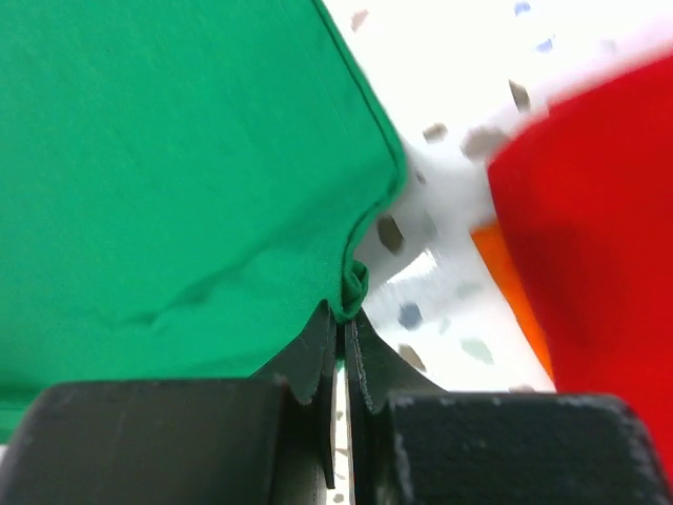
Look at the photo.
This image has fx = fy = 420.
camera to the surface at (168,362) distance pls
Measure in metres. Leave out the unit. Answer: 0.314
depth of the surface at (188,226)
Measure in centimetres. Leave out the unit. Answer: 25.8
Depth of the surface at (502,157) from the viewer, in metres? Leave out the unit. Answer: 0.148
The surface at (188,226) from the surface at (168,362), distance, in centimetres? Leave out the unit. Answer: 12.0
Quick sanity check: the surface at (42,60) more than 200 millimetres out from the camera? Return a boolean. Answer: true
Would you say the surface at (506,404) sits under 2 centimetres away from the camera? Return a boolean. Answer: false
